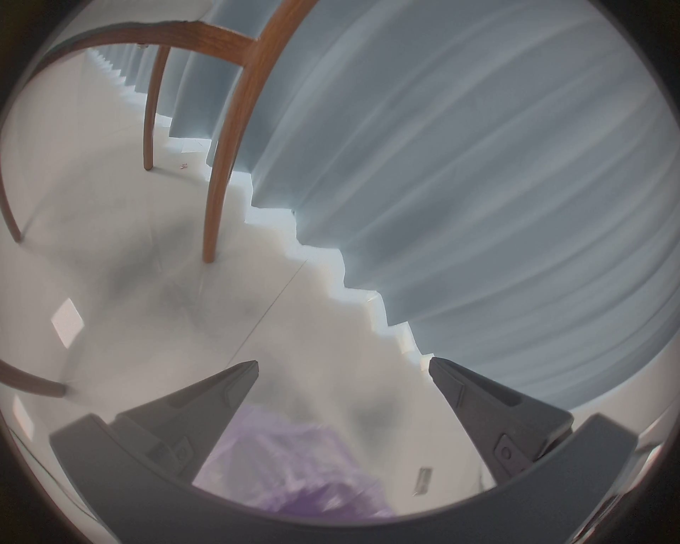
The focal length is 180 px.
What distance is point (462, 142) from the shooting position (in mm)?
271

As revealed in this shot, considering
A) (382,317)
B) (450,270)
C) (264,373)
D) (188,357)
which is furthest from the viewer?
(382,317)

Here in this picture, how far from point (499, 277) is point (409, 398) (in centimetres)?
50.5

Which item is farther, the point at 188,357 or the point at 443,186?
the point at 443,186

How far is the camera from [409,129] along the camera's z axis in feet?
0.803

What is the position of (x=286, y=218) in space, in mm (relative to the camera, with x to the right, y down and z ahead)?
(-170, -172, 558)

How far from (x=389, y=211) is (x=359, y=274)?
18.5cm

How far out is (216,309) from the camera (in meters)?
0.327

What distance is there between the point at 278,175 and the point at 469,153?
42.9 centimetres

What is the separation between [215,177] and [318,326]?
0.398 metres

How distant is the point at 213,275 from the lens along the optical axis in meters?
0.349

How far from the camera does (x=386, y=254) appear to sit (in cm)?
44.2

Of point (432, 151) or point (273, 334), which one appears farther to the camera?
point (273, 334)

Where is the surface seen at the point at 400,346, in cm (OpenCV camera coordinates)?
(22.7, 28.1, 65.2)

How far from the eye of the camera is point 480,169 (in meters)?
0.284

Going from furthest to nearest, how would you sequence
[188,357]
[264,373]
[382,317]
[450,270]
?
1. [382,317]
2. [450,270]
3. [264,373]
4. [188,357]

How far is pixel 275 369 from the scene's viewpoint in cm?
35.2

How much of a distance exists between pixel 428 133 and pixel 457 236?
21.2 centimetres

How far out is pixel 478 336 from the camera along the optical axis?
0.515 metres

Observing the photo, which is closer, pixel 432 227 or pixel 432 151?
pixel 432 151

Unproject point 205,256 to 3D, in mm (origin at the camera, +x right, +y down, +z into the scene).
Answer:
(-282, -34, 333)

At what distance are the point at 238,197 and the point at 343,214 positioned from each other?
1.039 ft

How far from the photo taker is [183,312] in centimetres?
28.1
